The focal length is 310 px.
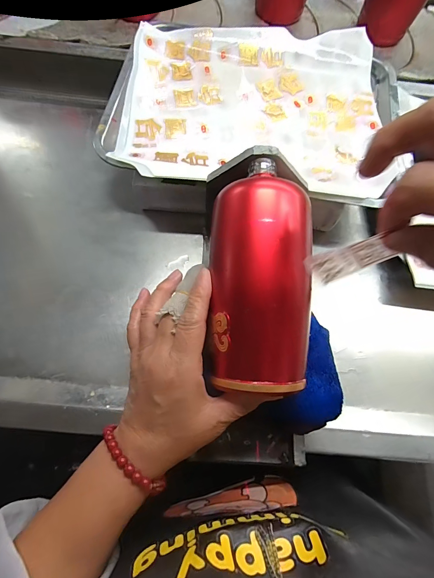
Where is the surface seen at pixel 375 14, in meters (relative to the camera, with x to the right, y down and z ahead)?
(0.240, -0.418, 0.476)

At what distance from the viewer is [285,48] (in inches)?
16.71

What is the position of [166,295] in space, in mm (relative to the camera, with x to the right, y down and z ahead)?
(-42, 6, 264)

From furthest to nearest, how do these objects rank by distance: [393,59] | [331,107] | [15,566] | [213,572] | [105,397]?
[393,59], [331,107], [105,397], [15,566], [213,572]

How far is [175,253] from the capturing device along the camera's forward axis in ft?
1.21

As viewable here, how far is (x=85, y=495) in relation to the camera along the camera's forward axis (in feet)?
0.74

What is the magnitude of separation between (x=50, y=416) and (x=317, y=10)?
693mm

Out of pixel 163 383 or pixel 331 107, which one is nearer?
pixel 163 383

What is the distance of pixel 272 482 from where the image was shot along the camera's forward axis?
0.32 m

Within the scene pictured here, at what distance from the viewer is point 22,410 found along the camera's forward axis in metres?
0.29

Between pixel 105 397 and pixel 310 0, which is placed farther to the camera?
pixel 310 0

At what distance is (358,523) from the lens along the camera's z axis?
234 mm

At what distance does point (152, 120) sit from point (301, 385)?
341mm

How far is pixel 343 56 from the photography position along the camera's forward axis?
0.42 metres

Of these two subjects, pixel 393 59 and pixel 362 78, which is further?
pixel 393 59

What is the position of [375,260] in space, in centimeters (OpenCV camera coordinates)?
(9.8, -1.8, 19.5)

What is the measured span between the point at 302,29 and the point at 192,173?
15.04 inches

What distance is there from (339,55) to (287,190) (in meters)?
0.31

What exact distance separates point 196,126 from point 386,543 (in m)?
0.43

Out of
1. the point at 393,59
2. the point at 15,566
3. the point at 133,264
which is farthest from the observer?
the point at 393,59

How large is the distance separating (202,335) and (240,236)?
0.271 ft

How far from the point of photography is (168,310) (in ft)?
0.80

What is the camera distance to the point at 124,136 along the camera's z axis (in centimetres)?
36.5
